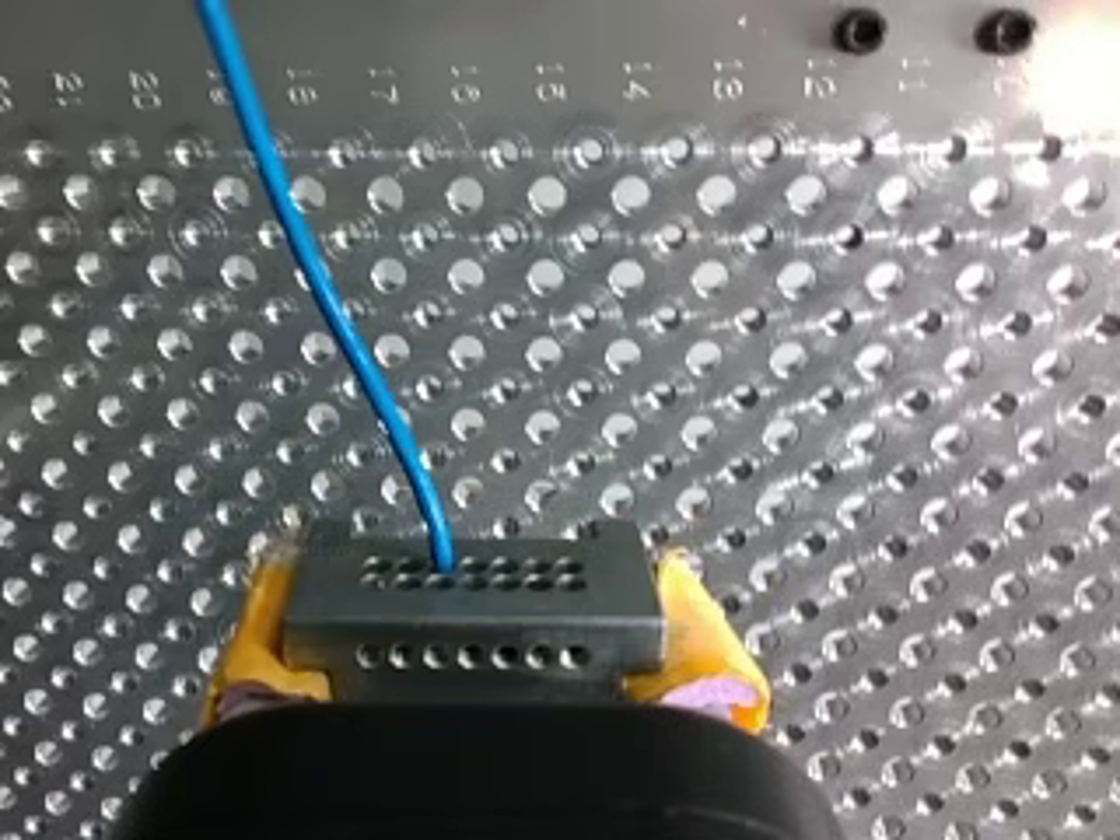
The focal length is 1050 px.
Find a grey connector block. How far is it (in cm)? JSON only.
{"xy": [481, 638], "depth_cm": 12.0}
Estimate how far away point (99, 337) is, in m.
0.289
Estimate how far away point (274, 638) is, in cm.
12.6
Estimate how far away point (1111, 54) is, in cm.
22.6
